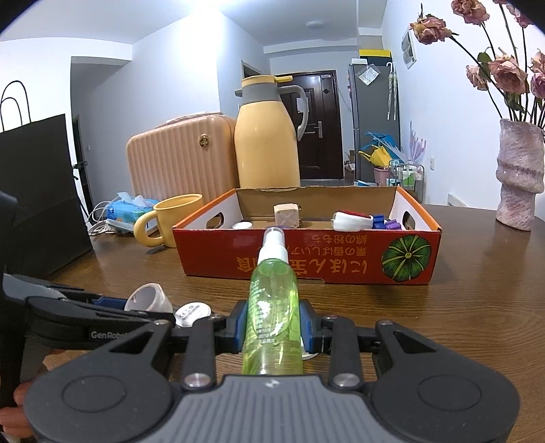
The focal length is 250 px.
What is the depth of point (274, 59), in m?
3.809
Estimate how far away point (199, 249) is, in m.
0.311
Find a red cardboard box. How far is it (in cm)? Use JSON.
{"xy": [373, 256], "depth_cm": 25.9}
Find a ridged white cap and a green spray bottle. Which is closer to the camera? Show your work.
Ridged white cap: at (273, 248), depth ≈ 16.9 cm
Green spray bottle: at (271, 351), depth ≈ 10.6 cm
Depths: 10.6 < 16.9
Closer to the camera: green spray bottle
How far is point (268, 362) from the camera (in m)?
0.101
